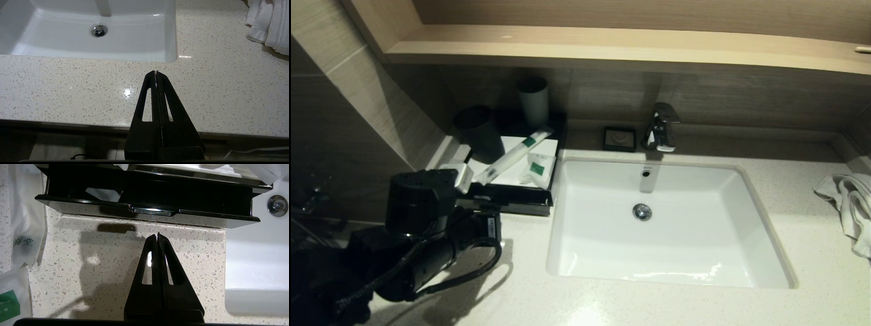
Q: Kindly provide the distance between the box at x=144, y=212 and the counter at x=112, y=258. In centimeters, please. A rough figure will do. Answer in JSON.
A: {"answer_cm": 7}
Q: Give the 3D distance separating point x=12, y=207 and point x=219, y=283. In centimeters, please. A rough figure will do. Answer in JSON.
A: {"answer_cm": 28}
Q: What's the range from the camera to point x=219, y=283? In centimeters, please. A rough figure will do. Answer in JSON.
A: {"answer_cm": 19}
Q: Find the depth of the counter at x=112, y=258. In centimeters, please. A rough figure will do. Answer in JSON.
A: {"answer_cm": 18}
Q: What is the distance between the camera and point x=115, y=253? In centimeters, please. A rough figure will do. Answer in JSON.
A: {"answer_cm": 19}
